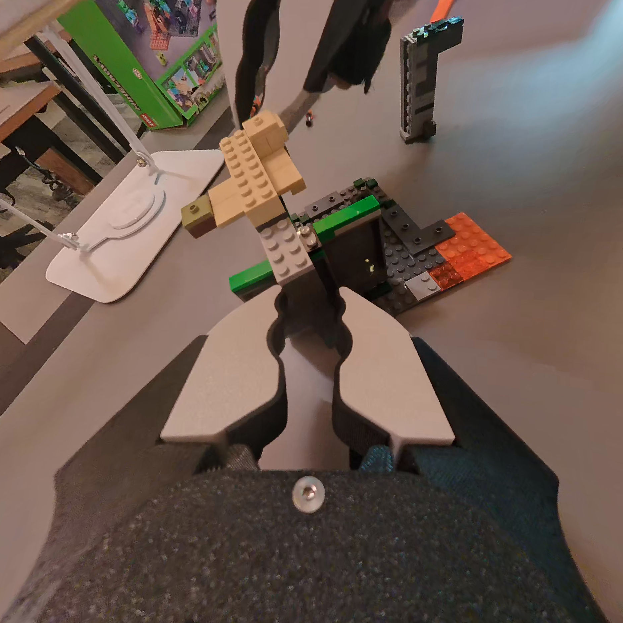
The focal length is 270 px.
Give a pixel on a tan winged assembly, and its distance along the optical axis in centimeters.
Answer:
(256, 176), 12.4 centimeters

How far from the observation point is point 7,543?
185 mm

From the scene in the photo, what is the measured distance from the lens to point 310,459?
153 millimetres

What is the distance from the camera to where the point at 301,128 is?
311mm

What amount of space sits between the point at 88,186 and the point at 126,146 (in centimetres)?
125.3

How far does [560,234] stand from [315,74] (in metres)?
0.17

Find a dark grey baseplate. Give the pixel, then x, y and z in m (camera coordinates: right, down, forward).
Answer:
(402, 262), at (0.064, -0.034, 0.188)

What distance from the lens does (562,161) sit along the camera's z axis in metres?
0.19

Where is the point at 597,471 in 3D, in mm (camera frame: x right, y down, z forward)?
(124, 70, 117)

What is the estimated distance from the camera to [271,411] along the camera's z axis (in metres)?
0.07

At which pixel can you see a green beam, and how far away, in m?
(346, 212), 0.129 m

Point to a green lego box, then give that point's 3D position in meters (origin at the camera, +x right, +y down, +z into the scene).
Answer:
[142,58], at (-0.215, -0.321, 0.340)

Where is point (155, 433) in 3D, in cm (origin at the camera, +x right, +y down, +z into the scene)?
(-3.6, 2.8, 6.3)

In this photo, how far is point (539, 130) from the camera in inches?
8.21

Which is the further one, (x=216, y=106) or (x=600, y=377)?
(x=216, y=106)

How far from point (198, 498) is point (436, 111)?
13.24 inches

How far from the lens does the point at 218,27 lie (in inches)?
5.73

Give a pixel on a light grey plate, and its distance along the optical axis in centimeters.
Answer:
(287, 252), 11.6 centimeters

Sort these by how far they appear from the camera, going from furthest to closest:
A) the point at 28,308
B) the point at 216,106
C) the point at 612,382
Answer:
1. the point at 216,106
2. the point at 28,308
3. the point at 612,382

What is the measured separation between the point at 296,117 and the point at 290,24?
3.8cm

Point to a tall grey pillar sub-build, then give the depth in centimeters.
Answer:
(422,79), 20.5 centimeters

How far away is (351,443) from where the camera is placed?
74mm

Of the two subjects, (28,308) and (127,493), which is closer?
(127,493)
